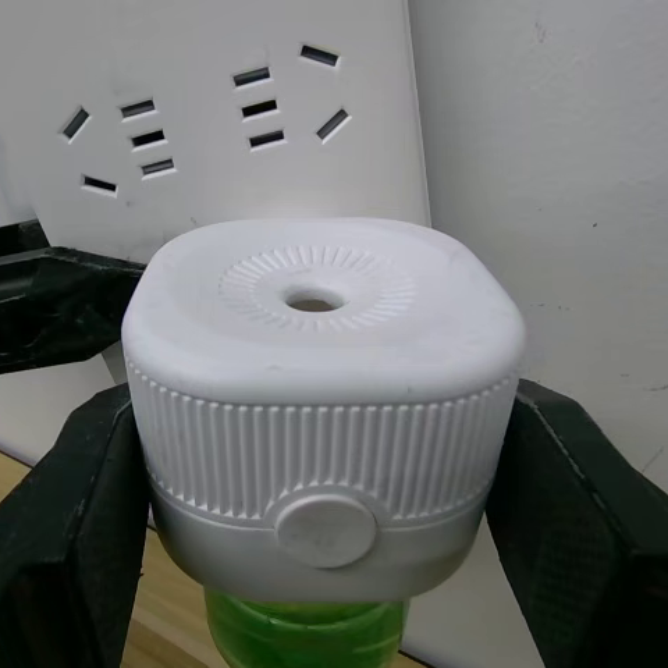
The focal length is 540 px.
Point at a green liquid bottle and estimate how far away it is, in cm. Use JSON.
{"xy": [298, 633], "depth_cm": 8.8}
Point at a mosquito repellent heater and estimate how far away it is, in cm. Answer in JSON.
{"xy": [317, 405], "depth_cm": 6.2}
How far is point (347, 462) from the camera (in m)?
0.066
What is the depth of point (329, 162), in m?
0.114
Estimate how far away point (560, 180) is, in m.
0.159
